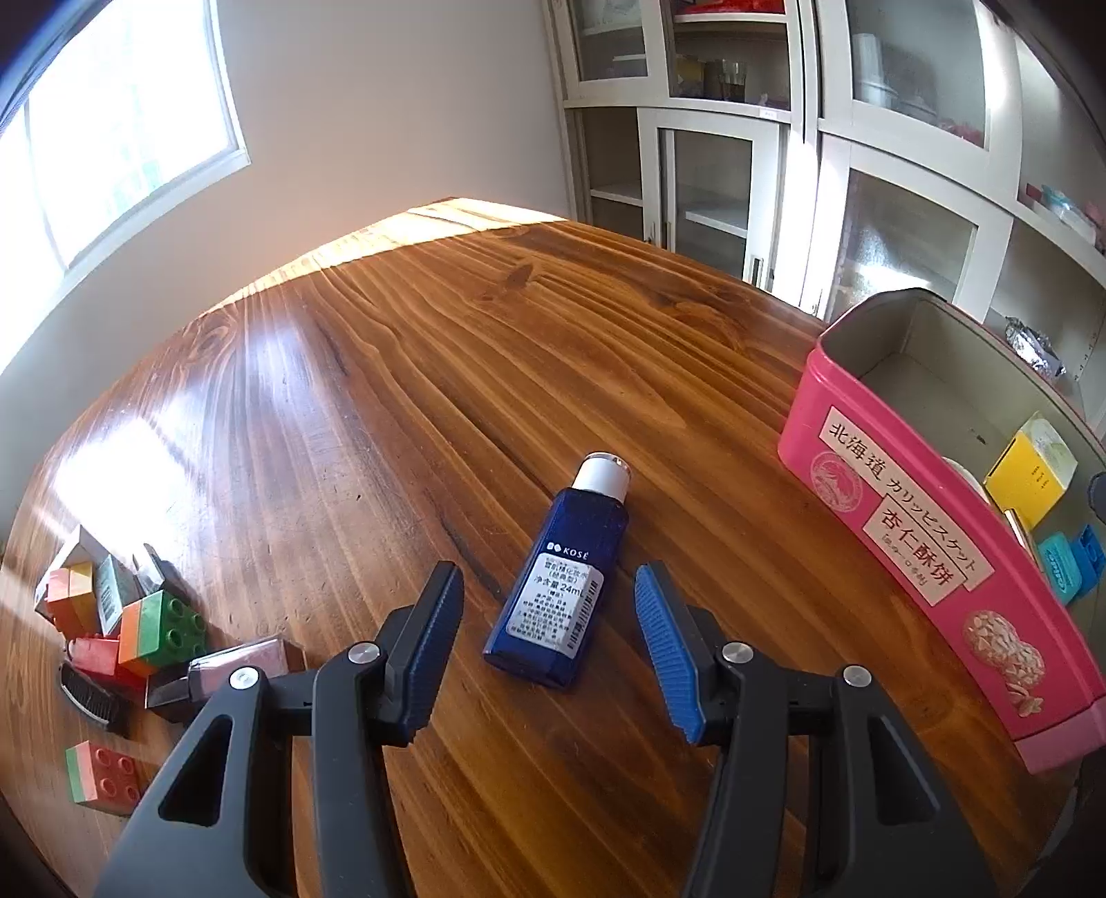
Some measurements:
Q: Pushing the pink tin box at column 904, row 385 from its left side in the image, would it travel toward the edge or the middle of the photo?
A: the edge
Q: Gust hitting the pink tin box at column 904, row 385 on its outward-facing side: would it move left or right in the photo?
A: left
